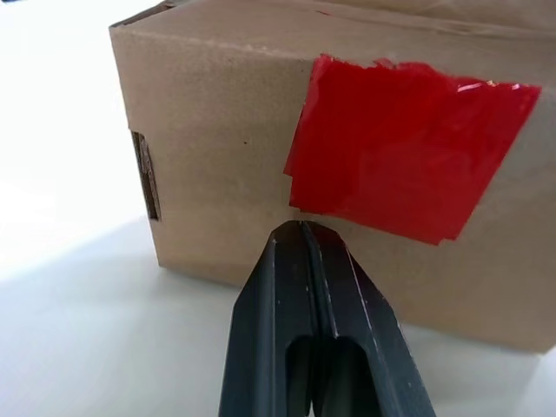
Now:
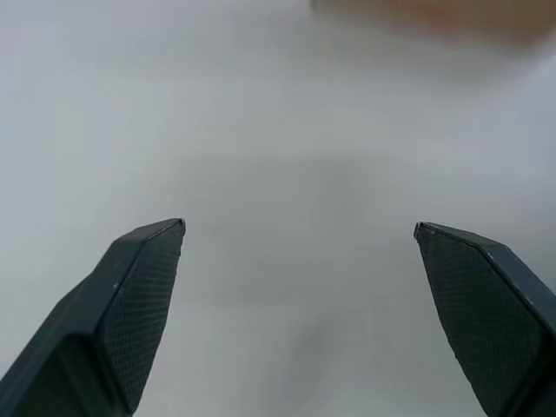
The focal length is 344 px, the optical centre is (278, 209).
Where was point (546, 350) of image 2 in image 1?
on the gripper
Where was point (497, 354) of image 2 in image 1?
on the gripper
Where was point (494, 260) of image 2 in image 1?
on the gripper
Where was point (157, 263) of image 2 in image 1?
on the gripper
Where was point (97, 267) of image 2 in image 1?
on the gripper
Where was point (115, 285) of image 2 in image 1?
on the gripper
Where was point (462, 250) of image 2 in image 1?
on the gripper
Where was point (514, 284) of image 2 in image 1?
on the gripper
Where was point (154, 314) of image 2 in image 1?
on the gripper
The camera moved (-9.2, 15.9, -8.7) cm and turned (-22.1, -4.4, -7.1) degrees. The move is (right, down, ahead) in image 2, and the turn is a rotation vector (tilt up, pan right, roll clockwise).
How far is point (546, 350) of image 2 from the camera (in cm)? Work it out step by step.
Same point in image 1: it moves with the camera, so can't triangulate
Estimated depth ≈ 5.7 cm
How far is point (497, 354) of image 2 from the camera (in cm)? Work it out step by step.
Same point in image 1: it moves with the camera, so can't triangulate
Estimated depth ≈ 6.4 cm
